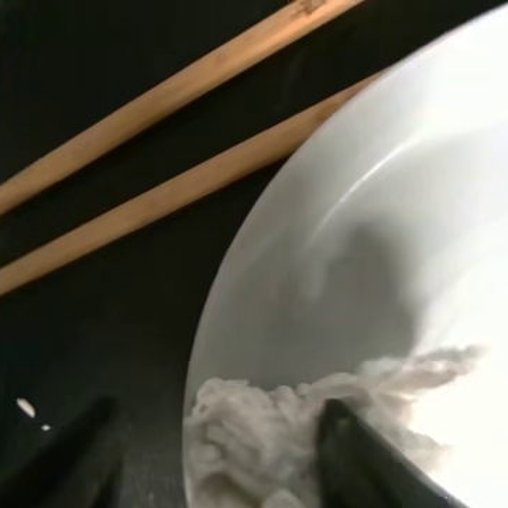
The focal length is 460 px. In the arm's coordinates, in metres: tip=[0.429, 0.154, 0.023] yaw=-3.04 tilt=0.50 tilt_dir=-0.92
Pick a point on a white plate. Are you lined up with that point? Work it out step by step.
White plate: pixel (504, 254)
Going straight down, the gripper lands at: (216, 420)
Offset right in the image ≈ 0.058 m
Offset up in the image ≈ 0.034 m
Image right, in the arm's axes = (cos(yaw), sin(yaw)) = (cos(-3.04), sin(-3.04)) = (-0.995, -0.101)
Image up, in the arm's axes = (-sin(yaw), cos(yaw)) = (0.101, -0.995)
Move = offset right × image right + offset up × image up = 0.058 × (-0.995, -0.101) + 0.034 × (0.101, -0.995) = (-0.054, -0.040) m
Target = tip + move = (0.429, 0.154) + (-0.054, -0.040) = (0.375, 0.114) m
Length of the move = √((-0.054)² + (-0.040)²) = 0.067 m
Lined up (within 0.02 m)? 0.067 ≥ 0.02, so no
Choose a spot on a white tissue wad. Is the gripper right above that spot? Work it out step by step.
White tissue wad: pixel (257, 425)
Going straight down, the gripper lands at: (216, 420)
Offset right in the image ≈ 0.009 m
Offset up in the image ≈ 0.001 m
Image right, in the arm's axes = (cos(yaw), sin(yaw)) = (cos(-3.04), sin(-3.04)) = (-0.995, -0.101)
Image up, in the arm's axes = (-sin(yaw), cos(yaw)) = (0.101, -0.995)
Move = offset right × image right + offset up × image up = 0.009 × (-0.995, -0.101) + 0.001 × (0.101, -0.995) = (-0.009, -0.002) m
Target = tip + move = (0.429, 0.154) + (-0.009, -0.002) = (0.420, 0.152) m
Length of the move = √((-0.009)² + (-0.002)²) = 0.009 m
Lined up (within 0.02 m)? 0.009 < 0.02, so yes
